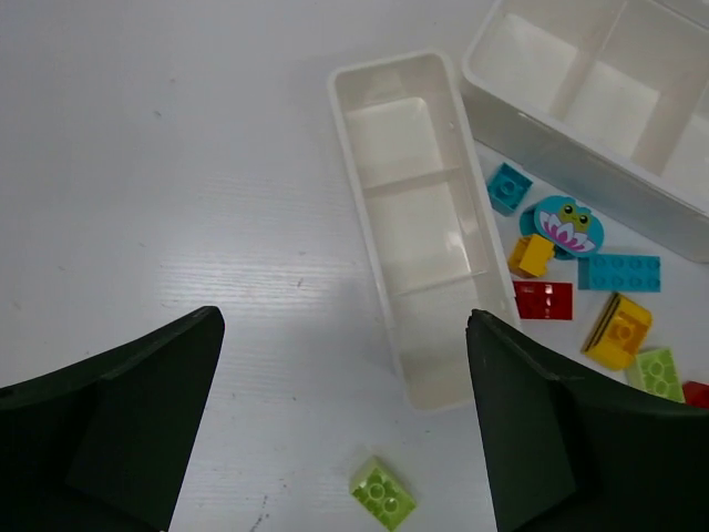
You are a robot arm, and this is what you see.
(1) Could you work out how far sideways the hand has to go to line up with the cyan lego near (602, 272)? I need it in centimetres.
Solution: right by 21.7
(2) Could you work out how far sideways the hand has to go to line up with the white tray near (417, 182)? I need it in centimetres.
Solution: right by 5.7
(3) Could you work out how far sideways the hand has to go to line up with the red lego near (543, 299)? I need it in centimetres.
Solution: right by 16.3
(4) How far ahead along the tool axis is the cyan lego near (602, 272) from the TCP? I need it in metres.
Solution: 0.154
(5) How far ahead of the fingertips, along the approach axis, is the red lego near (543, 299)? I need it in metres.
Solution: 0.131
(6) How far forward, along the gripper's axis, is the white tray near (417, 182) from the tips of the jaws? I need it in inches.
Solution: 8.3
